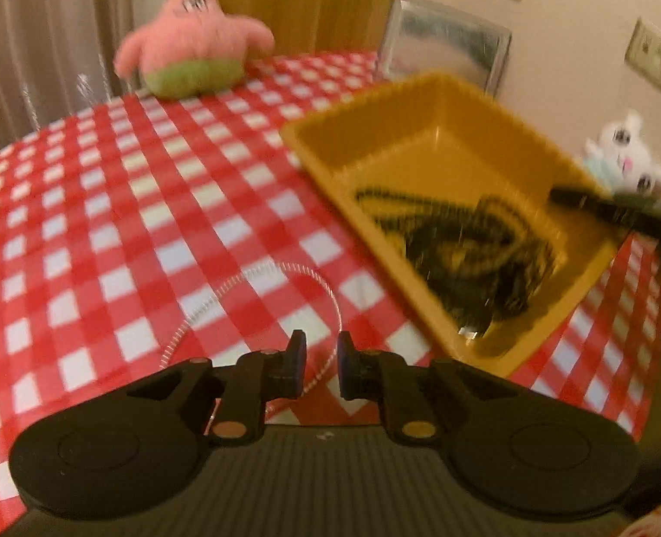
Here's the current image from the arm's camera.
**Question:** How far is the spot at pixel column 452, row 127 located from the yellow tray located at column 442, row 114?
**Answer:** 0.018 meters

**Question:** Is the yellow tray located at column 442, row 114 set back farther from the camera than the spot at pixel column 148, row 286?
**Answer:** yes

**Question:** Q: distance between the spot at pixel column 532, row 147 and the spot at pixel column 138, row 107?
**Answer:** 0.500 meters

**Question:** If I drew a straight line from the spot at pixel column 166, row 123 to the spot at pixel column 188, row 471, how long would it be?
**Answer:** 0.423 meters

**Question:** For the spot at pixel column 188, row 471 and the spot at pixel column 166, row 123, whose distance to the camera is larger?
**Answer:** the spot at pixel column 166, row 123

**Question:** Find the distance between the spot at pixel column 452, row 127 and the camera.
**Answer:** 0.322 meters

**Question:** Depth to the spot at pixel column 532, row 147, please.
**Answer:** 0.235 meters

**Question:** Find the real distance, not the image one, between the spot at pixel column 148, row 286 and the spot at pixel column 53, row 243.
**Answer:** 0.123 meters

